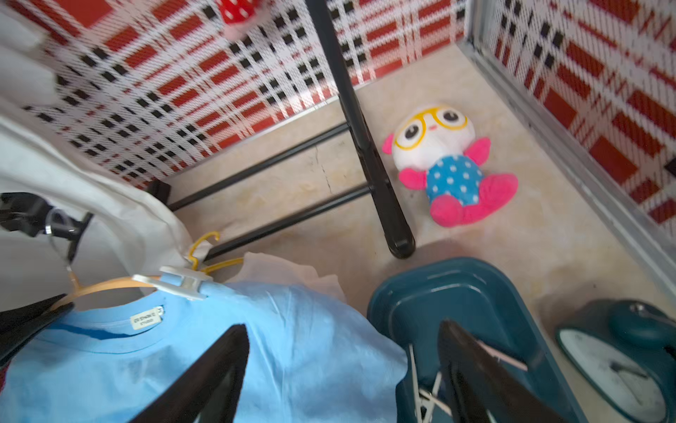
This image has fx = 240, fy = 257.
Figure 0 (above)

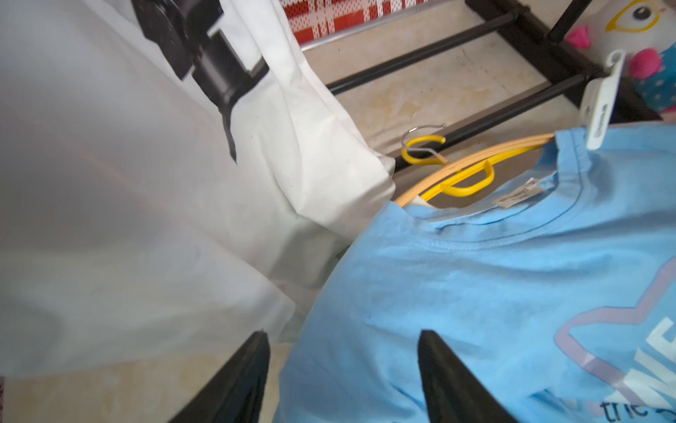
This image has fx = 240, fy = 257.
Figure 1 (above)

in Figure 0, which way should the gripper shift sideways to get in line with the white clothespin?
Left
